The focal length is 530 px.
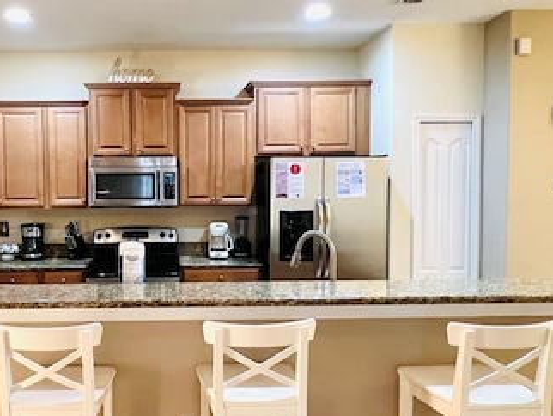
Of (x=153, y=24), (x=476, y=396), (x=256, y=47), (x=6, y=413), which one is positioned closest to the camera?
(x=6, y=413)

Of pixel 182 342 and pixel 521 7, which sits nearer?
pixel 182 342

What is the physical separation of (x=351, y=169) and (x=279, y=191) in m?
0.58

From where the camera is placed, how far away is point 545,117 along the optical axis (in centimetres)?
428

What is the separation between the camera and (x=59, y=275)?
3.98 metres

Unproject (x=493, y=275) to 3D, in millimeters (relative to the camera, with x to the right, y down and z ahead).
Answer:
(1589, 521, 4382)

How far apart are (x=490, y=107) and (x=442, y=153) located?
1.54 ft

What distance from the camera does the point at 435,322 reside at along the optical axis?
8.09 feet

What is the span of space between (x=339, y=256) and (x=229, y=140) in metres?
1.32

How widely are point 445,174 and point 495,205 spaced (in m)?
0.42

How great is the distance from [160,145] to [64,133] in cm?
83

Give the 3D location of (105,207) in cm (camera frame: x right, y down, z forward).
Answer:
(-149, -1, 439)

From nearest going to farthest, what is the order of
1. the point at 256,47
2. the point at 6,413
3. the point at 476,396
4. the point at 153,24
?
the point at 6,413, the point at 476,396, the point at 153,24, the point at 256,47

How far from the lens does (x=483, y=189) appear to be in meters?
4.54

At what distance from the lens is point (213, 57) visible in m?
4.81

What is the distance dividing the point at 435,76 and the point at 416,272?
1.54 metres

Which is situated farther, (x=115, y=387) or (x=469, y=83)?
(x=469, y=83)

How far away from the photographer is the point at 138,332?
2210 millimetres

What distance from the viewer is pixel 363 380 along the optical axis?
242cm

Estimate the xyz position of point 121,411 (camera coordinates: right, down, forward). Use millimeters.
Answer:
(-684, 896, 2213)

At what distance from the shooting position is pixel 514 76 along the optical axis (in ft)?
13.9

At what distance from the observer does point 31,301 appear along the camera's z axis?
1973mm

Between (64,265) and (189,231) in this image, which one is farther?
(189,231)
